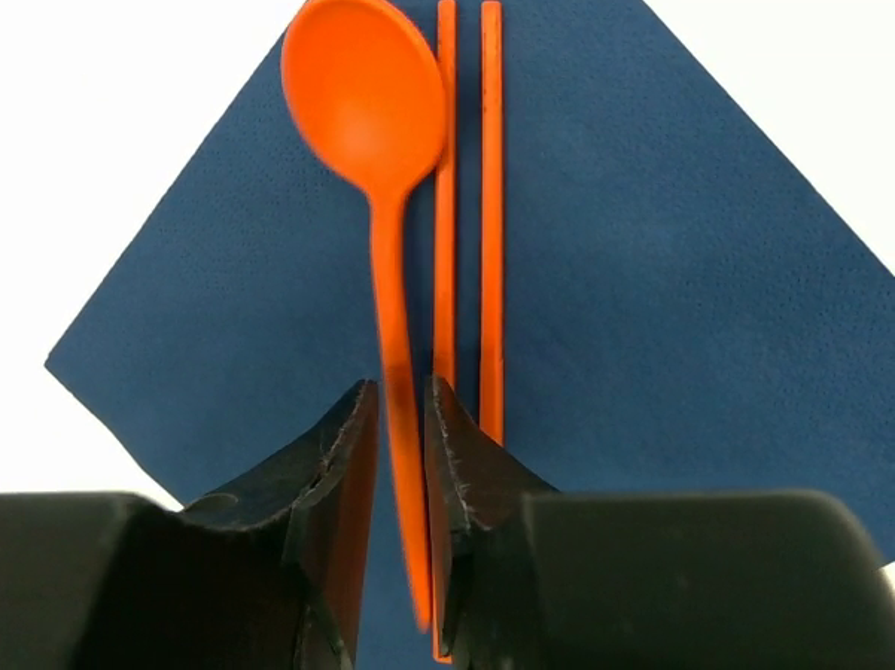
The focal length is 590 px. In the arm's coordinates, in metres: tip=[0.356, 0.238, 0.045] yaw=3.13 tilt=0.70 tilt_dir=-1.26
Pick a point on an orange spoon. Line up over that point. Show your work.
Orange spoon: at (364, 90)
Going straight down, the gripper lands at: (404, 388)
Offset right in the image ≈ -0.006 m
Offset up in the image ≈ 0.073 m
Image right, in the arm's axes = (cos(yaw), sin(yaw)) = (cos(3.13), sin(3.13)) = (-1.000, 0.012)
Image up, in the arm's axes = (-sin(yaw), cos(yaw)) = (-0.012, -1.000)
Move = offset right × image right + offset up × image up = -0.006 × (-1.000, 0.012) + 0.073 × (-0.012, -1.000) = (0.005, -0.073) m
Target = tip + move = (0.356, 0.238) + (0.005, -0.073) = (0.361, 0.165) m
Distance to move = √(0.005² + (-0.073)²) = 0.073 m
Lined up already (within 0.02 m)? 0.073 ≥ 0.02, so no
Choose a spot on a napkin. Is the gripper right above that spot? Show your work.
Napkin: at (702, 319)
Going straight down, the gripper lands at: (404, 388)
Offset right in the image ≈ 0.072 m
Offset up in the image ≈ 0.019 m
Image right, in the arm's axes = (cos(yaw), sin(yaw)) = (cos(3.13), sin(3.13)) = (-1.000, 0.012)
Image up, in the arm's axes = (-sin(yaw), cos(yaw)) = (-0.012, -1.000)
Move = offset right × image right + offset up × image up = 0.072 × (-1.000, 0.012) + 0.019 × (-0.012, -1.000) = (-0.072, -0.018) m
Target = tip + move = (0.356, 0.238) + (-0.072, -0.018) = (0.284, 0.220) m
Distance to move = √((-0.072)² + (-0.018)²) = 0.074 m
Lined up (within 0.02 m)? 0.074 ≥ 0.02, so no
